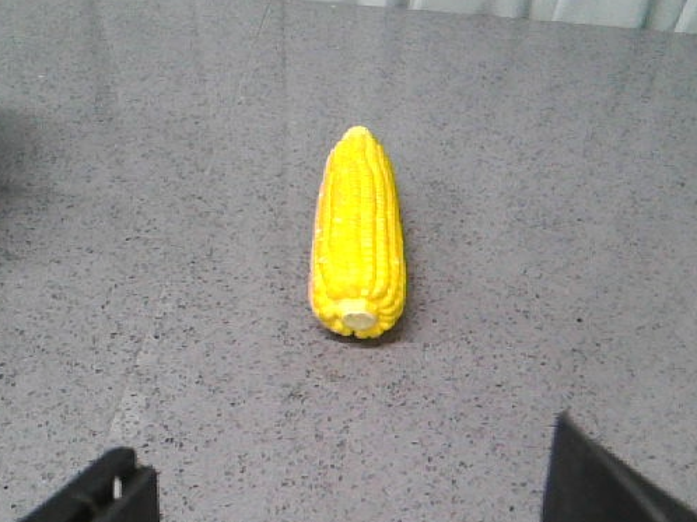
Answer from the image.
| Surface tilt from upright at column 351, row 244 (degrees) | 82° |
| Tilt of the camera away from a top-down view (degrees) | 48° |
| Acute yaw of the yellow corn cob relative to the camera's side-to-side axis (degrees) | 89° |
